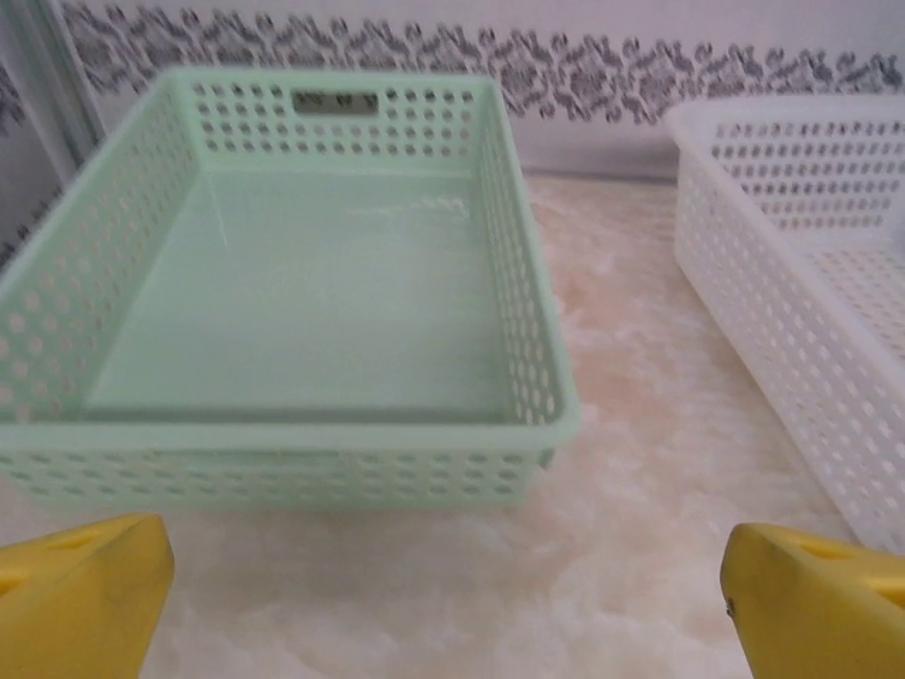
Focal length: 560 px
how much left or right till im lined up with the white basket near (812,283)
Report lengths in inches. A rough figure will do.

Maybe 7 in right.

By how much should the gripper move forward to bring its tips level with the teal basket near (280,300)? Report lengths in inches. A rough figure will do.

Around 11 in to go.

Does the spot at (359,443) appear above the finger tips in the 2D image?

Yep.

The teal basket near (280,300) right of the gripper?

nope

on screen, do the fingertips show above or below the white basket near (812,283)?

In the picture, the fingertips are below the white basket near (812,283).

